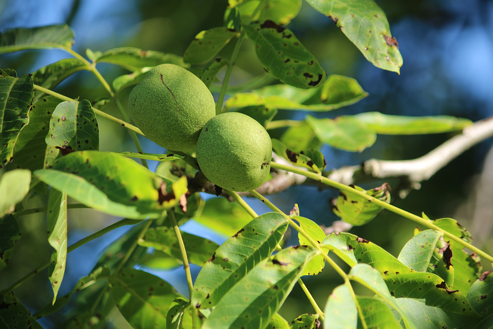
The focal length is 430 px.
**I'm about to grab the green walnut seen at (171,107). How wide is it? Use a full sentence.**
The real-world width of the green walnut seen at (171,107) is close to 4.6 centimeters.

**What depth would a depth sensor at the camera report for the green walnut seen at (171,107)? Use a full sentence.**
The estimated depth of the green walnut seen at (171,107) from the camera is 24.6 centimeters.

